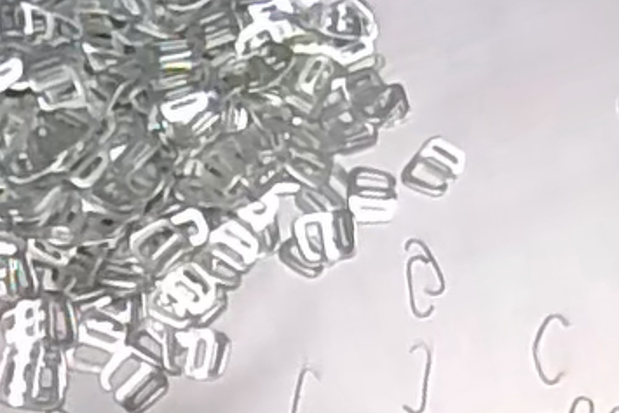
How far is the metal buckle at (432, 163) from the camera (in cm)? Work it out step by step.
Opposite edges: (453, 144), (416, 192)
Physical size: about 3.4 cm
Size in pixels = sqrt((453 - 416)^2 + (192 - 144)^2) = 61 px
Focal length: about 990 px
Distance = focal length * physical size / size in pixels = 990 * 3.4 / 61 = 55.2 cm
